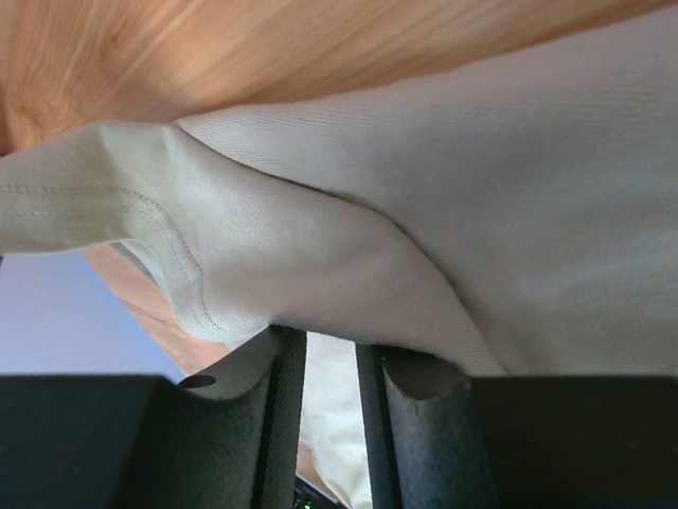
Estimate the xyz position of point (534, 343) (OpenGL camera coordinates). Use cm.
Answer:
(5.0, -2.2, -10.1)

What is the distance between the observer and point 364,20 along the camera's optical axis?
81 millimetres

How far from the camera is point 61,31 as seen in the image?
0.17 m

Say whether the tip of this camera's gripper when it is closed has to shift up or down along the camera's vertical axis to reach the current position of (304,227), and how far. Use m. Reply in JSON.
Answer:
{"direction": "up", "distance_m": 0.027}

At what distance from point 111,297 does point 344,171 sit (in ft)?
2.03

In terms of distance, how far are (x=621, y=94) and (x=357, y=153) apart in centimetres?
5.4

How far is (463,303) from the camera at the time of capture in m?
0.11

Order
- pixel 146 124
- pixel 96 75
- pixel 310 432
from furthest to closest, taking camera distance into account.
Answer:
pixel 310 432 → pixel 96 75 → pixel 146 124

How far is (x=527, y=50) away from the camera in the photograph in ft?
0.22

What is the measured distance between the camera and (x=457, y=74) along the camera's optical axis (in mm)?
76

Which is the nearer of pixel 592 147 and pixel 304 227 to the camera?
pixel 592 147

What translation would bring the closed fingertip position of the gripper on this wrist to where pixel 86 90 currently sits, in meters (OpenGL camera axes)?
(-0.120, 0.099, -0.048)

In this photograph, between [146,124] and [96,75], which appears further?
[96,75]

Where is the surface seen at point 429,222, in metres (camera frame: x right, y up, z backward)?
(0.023, 0.007, -0.100)

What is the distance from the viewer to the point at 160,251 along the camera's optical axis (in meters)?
0.16

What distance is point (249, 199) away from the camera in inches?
4.94

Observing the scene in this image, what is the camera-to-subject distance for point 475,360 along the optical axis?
10.3 cm

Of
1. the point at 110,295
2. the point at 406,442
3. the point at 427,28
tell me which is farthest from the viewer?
the point at 110,295

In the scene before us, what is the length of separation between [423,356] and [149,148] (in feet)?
0.38

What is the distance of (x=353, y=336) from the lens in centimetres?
10.4

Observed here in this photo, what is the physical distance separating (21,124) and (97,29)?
231 mm

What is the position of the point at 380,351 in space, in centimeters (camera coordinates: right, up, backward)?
(1.1, -2.3, -9.6)

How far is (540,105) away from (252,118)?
7.5 centimetres

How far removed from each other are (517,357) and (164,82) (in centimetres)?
14.5

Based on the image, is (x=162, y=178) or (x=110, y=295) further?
(x=110, y=295)

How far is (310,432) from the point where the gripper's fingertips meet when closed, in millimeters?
176

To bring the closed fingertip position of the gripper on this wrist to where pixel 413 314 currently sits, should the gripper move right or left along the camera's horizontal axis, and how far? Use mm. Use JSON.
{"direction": "right", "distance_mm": 21}
